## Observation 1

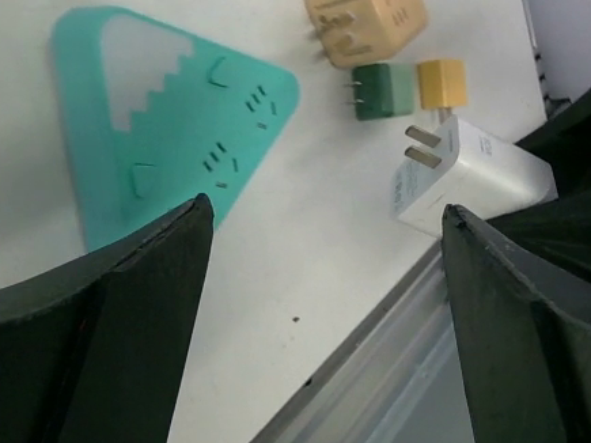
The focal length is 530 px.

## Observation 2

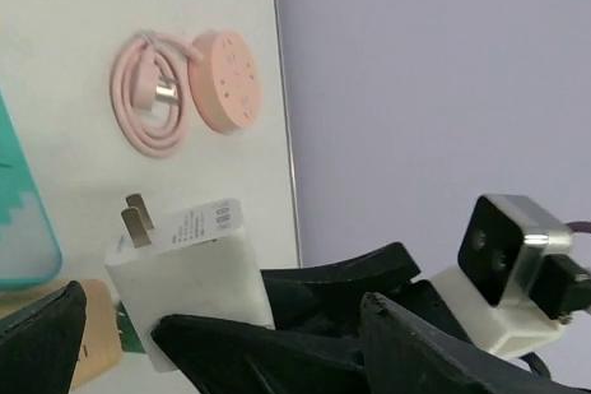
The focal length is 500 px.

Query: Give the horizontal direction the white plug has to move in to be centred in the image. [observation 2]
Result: Right
